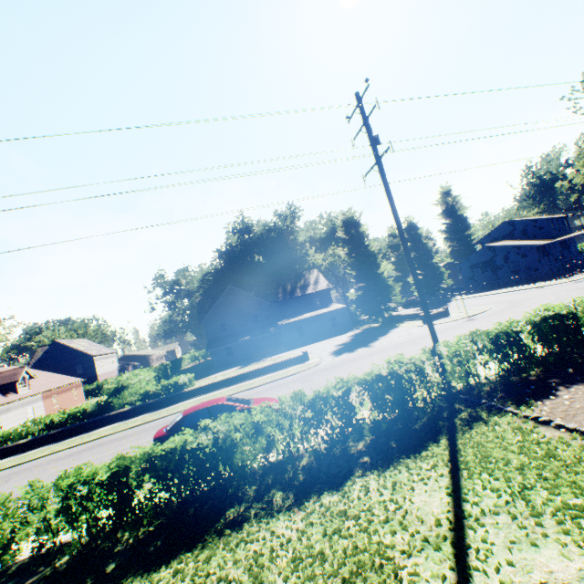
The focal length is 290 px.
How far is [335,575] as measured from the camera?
448 centimetres

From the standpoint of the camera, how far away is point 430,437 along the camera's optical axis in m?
7.62

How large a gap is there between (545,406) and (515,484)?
11.5 ft

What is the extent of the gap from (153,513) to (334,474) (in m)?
4.52

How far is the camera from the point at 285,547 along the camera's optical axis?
5.30m

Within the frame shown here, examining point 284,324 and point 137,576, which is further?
point 284,324

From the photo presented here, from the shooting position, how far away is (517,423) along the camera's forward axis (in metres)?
7.09

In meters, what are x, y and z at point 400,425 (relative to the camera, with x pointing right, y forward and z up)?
(3.26, 8.80, -4.03)

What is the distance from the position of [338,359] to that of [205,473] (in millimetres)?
15524

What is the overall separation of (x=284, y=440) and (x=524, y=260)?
156 feet

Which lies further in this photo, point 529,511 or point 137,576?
point 137,576

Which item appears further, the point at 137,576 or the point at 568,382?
the point at 568,382

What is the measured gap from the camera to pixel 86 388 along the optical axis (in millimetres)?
48750

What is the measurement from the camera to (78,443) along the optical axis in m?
18.0

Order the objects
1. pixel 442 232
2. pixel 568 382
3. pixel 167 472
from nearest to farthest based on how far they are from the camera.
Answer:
pixel 167 472 < pixel 568 382 < pixel 442 232

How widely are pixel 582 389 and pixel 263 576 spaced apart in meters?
9.19

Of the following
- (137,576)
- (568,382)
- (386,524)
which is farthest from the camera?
(568,382)

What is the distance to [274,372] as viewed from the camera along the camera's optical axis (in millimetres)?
23578

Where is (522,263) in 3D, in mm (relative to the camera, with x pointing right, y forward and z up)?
(32968, 41781, 4113)

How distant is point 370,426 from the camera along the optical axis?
26.9ft

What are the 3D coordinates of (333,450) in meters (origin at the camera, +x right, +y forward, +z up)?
(1.18, 8.33, -4.52)

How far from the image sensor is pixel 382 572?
4.33 meters

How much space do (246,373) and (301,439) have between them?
16144 millimetres
